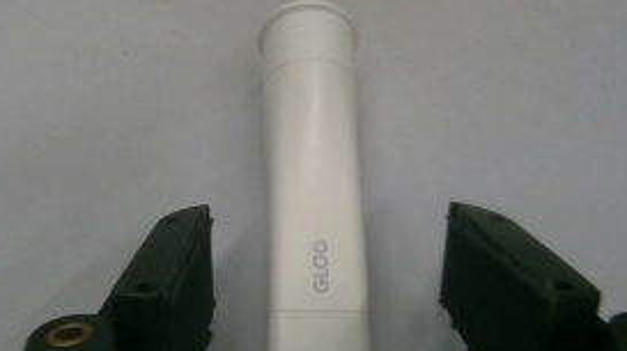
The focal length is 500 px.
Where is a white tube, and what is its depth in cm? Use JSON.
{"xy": [306, 40], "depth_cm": 12.0}
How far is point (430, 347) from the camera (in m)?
0.111
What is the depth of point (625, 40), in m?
0.159
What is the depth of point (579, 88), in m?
0.148
